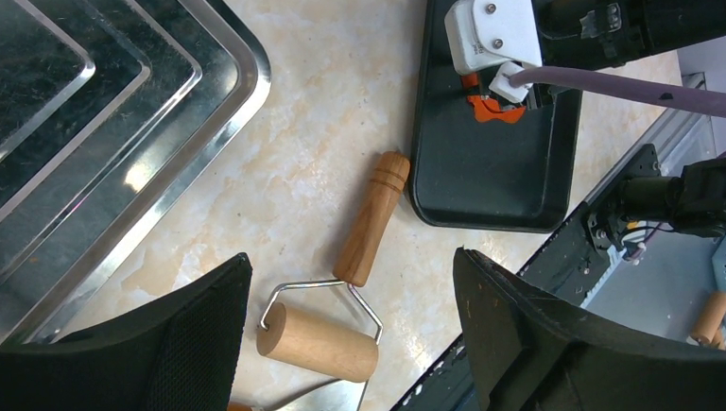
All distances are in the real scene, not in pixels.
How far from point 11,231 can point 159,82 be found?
123 millimetres

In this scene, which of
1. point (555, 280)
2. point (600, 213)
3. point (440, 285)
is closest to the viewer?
point (440, 285)

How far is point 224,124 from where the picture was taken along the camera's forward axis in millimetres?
283

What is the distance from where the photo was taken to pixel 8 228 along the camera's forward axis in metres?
0.23

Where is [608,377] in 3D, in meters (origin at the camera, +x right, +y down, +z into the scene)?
(0.037, 0.026, 0.061)

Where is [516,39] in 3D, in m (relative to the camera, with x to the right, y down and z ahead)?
(0.089, -0.097, 0.238)

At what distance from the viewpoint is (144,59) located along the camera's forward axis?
260mm

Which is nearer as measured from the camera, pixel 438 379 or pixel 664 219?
pixel 438 379

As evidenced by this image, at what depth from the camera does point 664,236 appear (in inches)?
26.34

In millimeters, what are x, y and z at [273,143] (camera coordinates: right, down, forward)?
(-68, -48, 312)

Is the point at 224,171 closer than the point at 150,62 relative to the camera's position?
No

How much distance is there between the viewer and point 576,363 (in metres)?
0.07

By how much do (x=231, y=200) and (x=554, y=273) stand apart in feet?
1.35

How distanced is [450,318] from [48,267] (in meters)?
0.35

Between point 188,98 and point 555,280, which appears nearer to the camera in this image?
point 188,98

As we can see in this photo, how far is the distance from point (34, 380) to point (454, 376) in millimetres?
444

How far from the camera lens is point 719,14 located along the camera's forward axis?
0.23m

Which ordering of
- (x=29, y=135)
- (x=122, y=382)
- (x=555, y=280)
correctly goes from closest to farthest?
(x=122, y=382), (x=29, y=135), (x=555, y=280)

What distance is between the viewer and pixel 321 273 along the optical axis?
343 millimetres

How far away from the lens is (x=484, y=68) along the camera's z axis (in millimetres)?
257

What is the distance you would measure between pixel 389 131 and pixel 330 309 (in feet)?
0.54

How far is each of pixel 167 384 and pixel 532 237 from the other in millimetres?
478

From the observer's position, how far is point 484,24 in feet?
0.77
